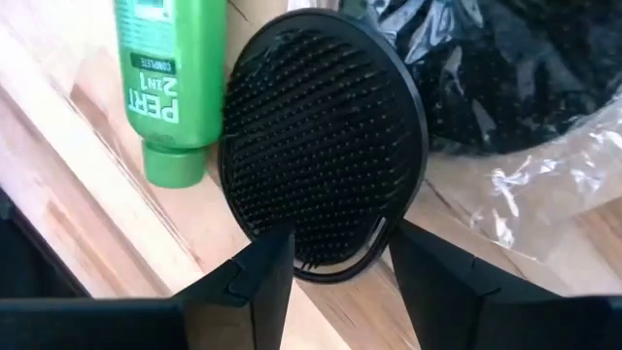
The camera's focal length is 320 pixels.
Which side of the gripper, left or right, faces toward the green bottle near (175, 78) in the camera image?

left

Suppose two copies of the green bottle near (175, 78) slid sideways at the same speed in opposite directions. Which way, right or left, is the one that exits the photo last going?

right

